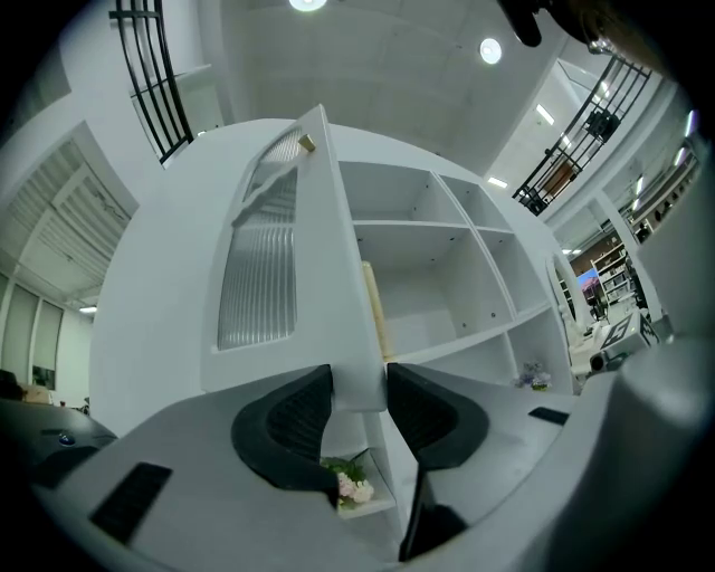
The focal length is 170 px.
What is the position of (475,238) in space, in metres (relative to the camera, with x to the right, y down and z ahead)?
(0.373, -0.147, 0.461)

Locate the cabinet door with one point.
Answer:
(263, 280)

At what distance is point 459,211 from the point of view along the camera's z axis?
1.667 ft

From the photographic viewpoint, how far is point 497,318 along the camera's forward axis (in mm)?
409

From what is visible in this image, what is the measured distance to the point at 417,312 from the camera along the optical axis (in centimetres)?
59.0

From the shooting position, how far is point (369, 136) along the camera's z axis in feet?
4.174

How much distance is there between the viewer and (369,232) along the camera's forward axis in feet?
1.419

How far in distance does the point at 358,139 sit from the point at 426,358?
5.558 feet

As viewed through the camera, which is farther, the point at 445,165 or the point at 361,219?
the point at 445,165

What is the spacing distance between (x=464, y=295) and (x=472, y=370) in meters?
0.298

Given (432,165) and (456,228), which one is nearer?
(456,228)

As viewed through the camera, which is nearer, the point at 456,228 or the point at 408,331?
the point at 456,228

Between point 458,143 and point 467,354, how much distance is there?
567.1cm

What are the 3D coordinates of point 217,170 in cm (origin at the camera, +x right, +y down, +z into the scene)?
(-99.7, -81.5, 84.9)

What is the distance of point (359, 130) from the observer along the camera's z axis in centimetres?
133.3

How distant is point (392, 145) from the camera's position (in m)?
1.240

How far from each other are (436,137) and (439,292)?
17.117 feet

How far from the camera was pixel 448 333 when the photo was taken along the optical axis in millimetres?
572
